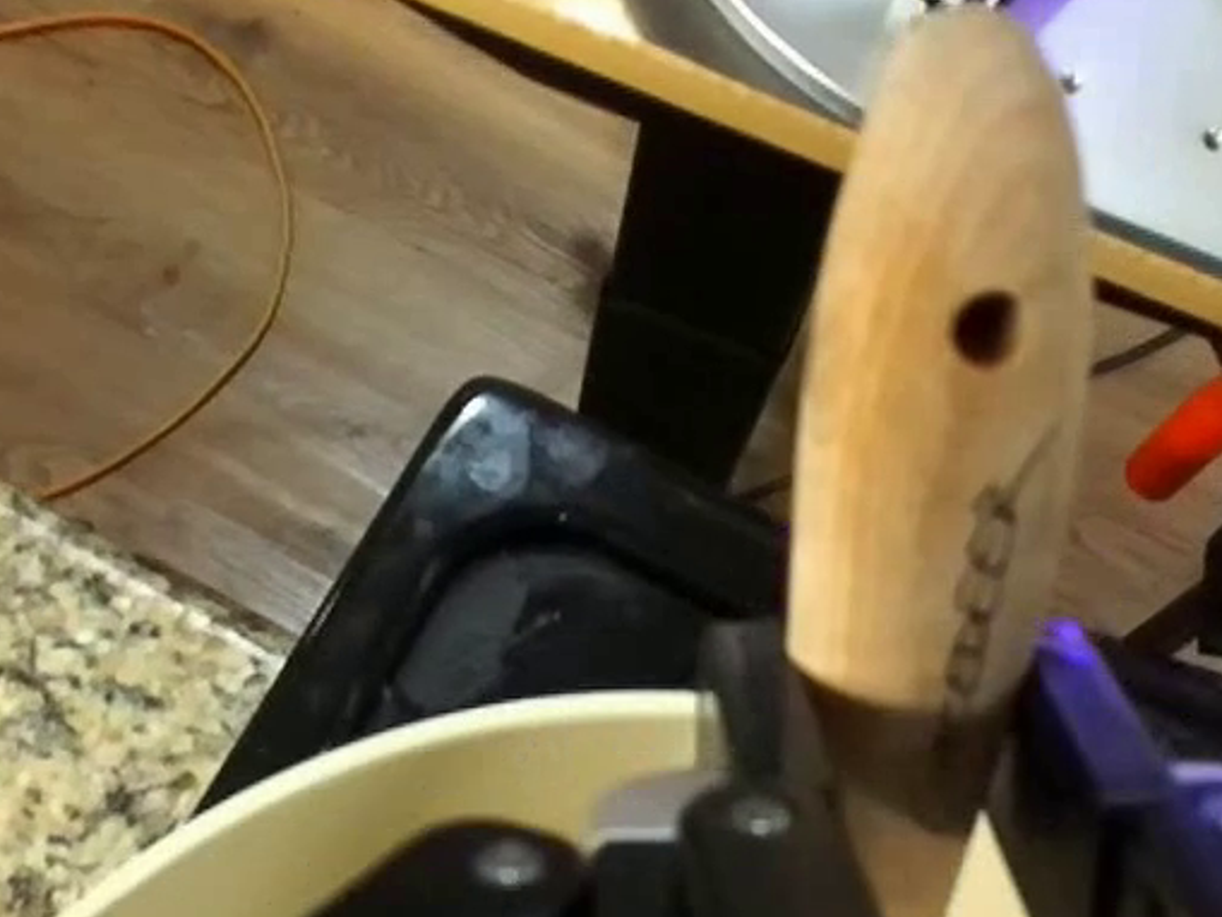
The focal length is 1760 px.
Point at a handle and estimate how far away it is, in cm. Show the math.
Pixel: (947, 370)
Edge pixels: (799, 455), (1073, 489)
Apparent span = √((1073 - 799)² + (489 - 455)²) = 276 px
Actual span ≈ 2.3 cm
Depth = focal length · actual span / apparent span = 1760 · 2.3 / 276 = 14.7 cm
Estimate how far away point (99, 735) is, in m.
0.424
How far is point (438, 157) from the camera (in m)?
1.458
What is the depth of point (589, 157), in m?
1.475
